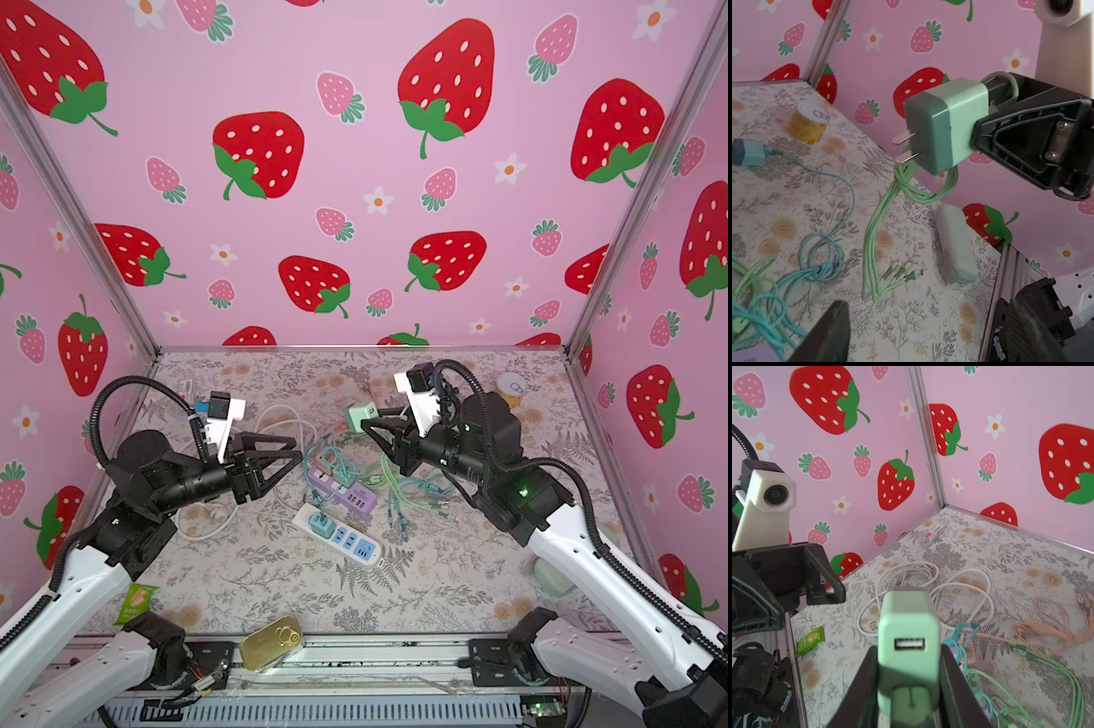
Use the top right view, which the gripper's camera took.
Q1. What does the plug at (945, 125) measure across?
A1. 5.1 cm.

